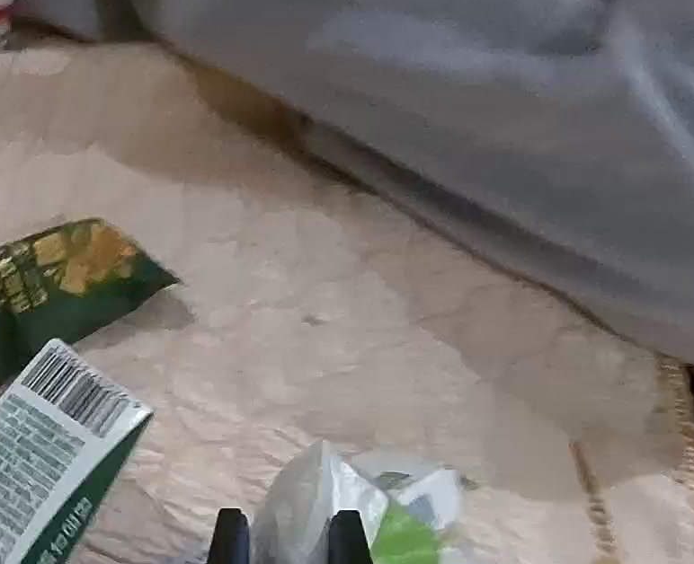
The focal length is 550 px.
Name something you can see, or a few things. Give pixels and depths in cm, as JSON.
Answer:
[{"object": "green snack bag", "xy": [52, 295], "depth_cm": 17.1}, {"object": "pink quilted bedspread", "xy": [385, 367], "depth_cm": 23.4}, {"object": "grey duvet", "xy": [430, 35], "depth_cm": 20.3}]

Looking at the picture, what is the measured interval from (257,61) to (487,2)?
0.101 m

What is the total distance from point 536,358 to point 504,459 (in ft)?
0.188

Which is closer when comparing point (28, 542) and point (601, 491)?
point (28, 542)

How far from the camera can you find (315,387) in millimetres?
215

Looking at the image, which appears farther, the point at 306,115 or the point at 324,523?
the point at 306,115

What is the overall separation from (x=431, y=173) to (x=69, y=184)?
0.520ft

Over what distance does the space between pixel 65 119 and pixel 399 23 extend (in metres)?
0.152

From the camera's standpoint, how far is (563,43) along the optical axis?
193mm

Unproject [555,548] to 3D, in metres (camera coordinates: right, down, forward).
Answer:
(0.097, 0.113, 0.215)

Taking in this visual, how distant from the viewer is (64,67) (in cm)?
22.2

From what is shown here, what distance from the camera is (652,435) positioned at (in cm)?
27.7

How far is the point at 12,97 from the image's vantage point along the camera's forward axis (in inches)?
8.27

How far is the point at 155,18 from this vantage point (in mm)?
240

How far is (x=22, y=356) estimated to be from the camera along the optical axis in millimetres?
160

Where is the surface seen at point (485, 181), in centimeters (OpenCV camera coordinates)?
(5.9, -4.4, 23.1)

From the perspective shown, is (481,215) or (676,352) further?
(676,352)

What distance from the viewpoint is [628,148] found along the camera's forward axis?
0.194m
